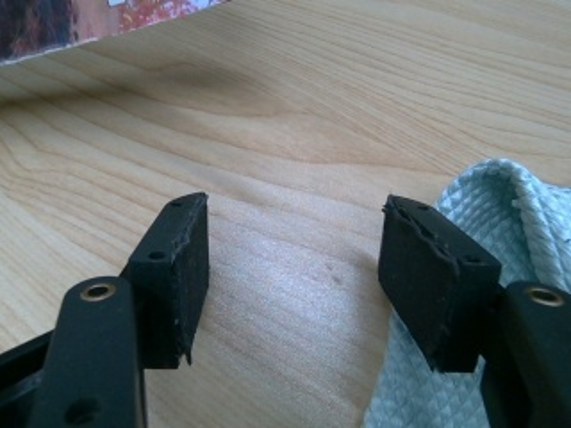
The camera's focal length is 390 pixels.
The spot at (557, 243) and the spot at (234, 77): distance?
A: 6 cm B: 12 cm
B: 12 cm

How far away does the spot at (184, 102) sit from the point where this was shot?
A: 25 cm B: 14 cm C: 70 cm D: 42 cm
B: 14 cm

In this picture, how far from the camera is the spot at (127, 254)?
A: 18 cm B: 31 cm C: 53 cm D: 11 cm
D: 11 cm

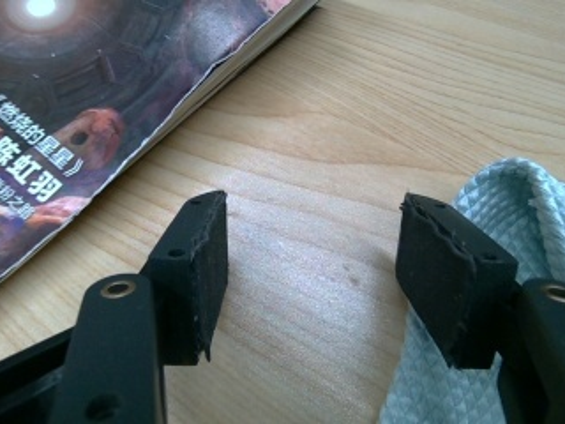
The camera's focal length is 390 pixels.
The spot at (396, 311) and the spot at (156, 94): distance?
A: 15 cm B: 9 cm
B: 9 cm

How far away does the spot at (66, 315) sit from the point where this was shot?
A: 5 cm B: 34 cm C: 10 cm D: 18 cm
C: 10 cm

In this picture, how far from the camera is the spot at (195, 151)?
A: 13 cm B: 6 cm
A: 13 cm

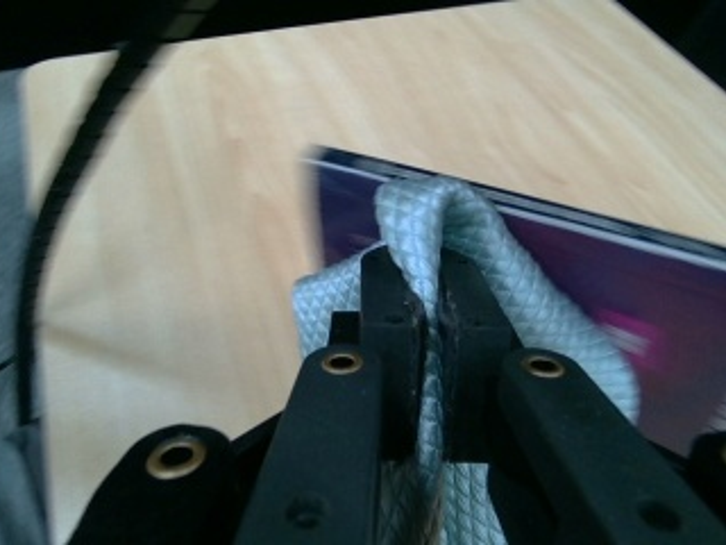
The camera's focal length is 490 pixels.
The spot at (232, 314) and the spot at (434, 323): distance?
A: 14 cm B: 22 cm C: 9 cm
B: 22 cm

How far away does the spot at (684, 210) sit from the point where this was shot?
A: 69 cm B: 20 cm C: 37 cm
C: 37 cm

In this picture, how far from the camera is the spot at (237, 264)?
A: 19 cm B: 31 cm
B: 31 cm

